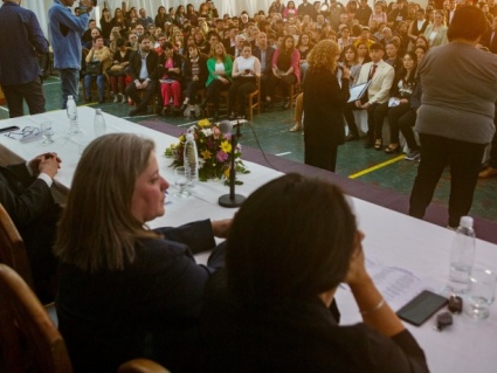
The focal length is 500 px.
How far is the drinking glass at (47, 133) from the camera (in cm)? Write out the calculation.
Edge pixels: (45, 121), (48, 144)
Actual size across the view ≈ 15.1 cm
Size in pixels = sqrt((48 - 45)^2 + (144 - 121)^2) = 23 px
Depth = focal length * actual size / size in pixels = 500 * 15.1 / 23 = 328.3 cm
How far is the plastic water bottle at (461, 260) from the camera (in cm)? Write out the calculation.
Edge pixels: (466, 216), (458, 294)
Actual size across the view ≈ 25.0 cm
Size in pixels = sqrt((466 - 458)^2 + (294 - 216)^2) = 78 px
Depth = focal length * actual size / size in pixels = 500 * 25.0 / 78 = 160.3 cm
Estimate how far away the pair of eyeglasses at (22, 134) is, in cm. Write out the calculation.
Edge pixels: (9, 137), (39, 127)
Actual size across the view ≈ 21.4 cm
Size in pixels = sqrt((39 - 9)^2 + (137 - 127)^2) = 32 px
Depth = focal length * actual size / size in pixels = 500 * 21.4 / 32 = 334.4 cm
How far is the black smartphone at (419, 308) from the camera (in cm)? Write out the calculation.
Edge pixels: (405, 321), (438, 294)
Actual size across the view ≈ 12.2 cm
Size in pixels = sqrt((438 - 405)^2 + (321 - 294)^2) = 43 px
Depth = focal length * actual size / size in pixels = 500 * 12.2 / 43 = 141.9 cm
